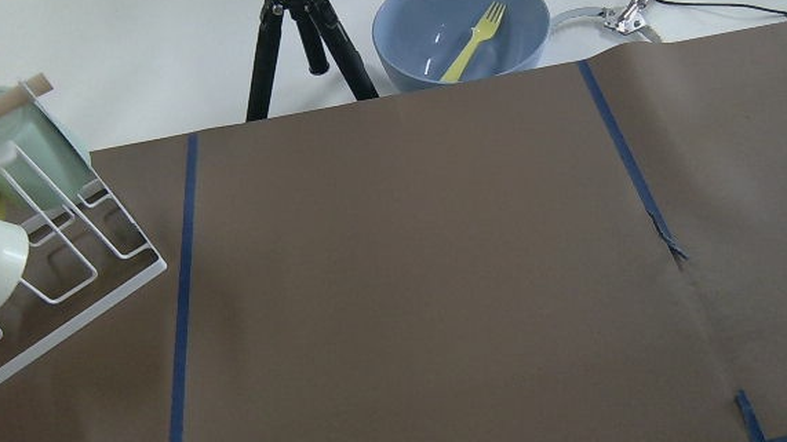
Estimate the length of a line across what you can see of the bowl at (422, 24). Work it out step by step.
Physical span ≈ 19.5 cm
Opposite edges: (374, 40), (548, 11)
Apparent span = √((548 − 374)² + (40 − 11)²) = 176 px
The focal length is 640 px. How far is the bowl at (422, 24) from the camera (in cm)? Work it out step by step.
Distance from the camera = focal length × physical span ÷ apparent span = 640 × 19.5 ÷ 176 = 70.9 cm
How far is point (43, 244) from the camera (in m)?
0.580
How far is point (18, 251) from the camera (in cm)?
45.5
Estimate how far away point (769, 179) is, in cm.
54.3
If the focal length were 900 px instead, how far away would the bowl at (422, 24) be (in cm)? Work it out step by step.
Distance from the camera = focal length × physical span ÷ apparent span = 900 × 19.5 ÷ 176 = 99.7 cm
